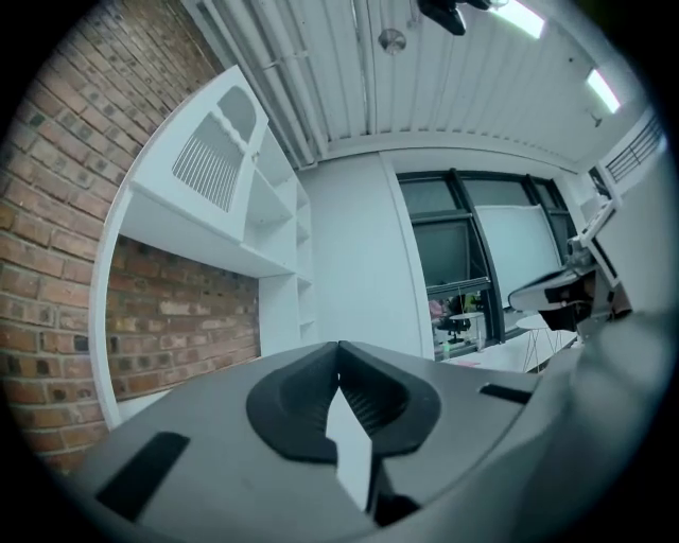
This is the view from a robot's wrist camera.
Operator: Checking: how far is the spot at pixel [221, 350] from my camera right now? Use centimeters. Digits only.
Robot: 55.9
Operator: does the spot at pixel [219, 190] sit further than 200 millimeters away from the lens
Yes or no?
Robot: yes
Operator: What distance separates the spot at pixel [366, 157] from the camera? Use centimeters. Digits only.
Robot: 159.3
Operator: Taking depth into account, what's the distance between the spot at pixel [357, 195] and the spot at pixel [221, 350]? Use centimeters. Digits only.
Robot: 157.1
